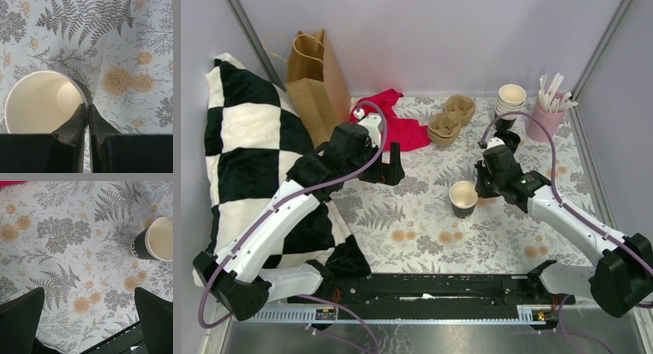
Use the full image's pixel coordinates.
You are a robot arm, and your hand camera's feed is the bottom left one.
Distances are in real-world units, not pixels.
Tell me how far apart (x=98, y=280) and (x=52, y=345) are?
0.195 m

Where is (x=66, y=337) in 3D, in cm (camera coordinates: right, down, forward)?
(-5.0, 17.4, 38.5)

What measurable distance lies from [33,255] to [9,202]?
12.7 centimetres

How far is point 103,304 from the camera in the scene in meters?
0.406

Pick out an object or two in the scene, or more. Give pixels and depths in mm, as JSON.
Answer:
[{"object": "cup", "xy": [162, 238], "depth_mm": 333}]

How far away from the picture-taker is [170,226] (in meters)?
0.321

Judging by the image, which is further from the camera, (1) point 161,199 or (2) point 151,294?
(1) point 161,199

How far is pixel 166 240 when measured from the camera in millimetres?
331

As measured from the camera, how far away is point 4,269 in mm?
352

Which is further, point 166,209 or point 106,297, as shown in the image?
point 166,209

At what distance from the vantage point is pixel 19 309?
0.099 meters

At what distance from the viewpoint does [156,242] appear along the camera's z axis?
0.333m

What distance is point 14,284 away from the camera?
0.356 meters

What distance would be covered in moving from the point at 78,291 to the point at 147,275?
0.203 metres

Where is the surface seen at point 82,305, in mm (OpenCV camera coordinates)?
(-9, 97, 393)

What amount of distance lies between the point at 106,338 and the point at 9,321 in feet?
1.223

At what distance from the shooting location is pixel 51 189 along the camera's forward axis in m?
0.372

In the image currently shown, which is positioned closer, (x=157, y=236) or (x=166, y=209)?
(x=157, y=236)
